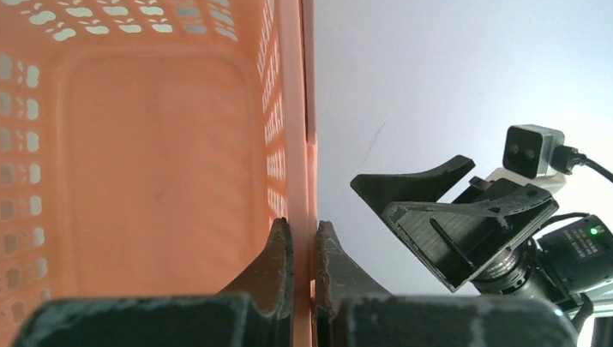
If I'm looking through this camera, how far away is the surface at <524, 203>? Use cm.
The depth is 26.8 cm.
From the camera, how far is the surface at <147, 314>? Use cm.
I'd estimate 3.4 cm.
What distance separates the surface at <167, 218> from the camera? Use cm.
Maybe 27.4 cm.
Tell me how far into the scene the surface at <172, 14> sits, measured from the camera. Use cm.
I'd estimate 24.5 cm.
